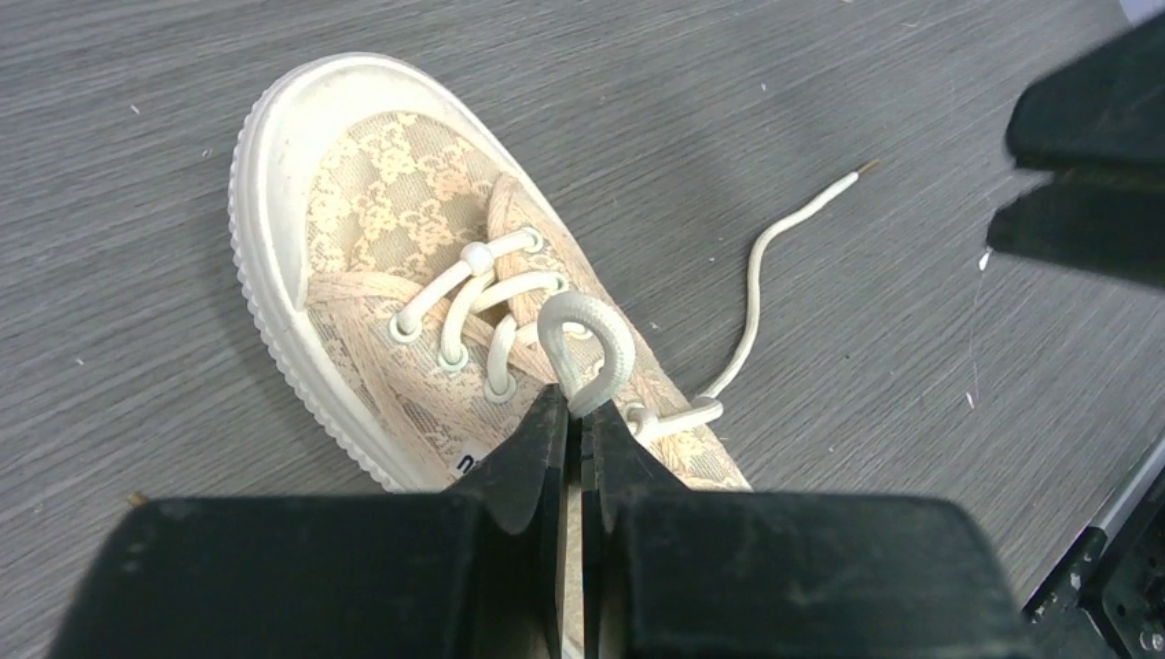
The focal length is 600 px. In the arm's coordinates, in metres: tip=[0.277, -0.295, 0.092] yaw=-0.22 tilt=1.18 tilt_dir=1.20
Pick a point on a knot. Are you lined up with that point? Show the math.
Knot: at (474, 254)
Where the gripper would land if lowered vertically: (570, 404)
Error right in the picture ≈ -0.024 m
Error up in the picture ≈ 0.043 m
Picture right, in the arm's axes = (cos(yaw), sin(yaw)) = (cos(-0.22), sin(-0.22)) = (0.976, -0.218)
Picture up, in the arm's axes = (-sin(yaw), cos(yaw)) = (0.218, 0.976)
Move = error right × picture right + error up × picture up = -0.024 × (0.976, -0.218) + 0.043 × (0.218, 0.976) = (-0.014, 0.047) m
Goal = tip + move = (0.277, -0.295) + (-0.014, 0.047) = (0.263, -0.248) m
Length of the move = √((-0.014)² + 0.047²) = 0.049 m
Lined up (within 0.02 m)? 0.049 ≥ 0.02, so no
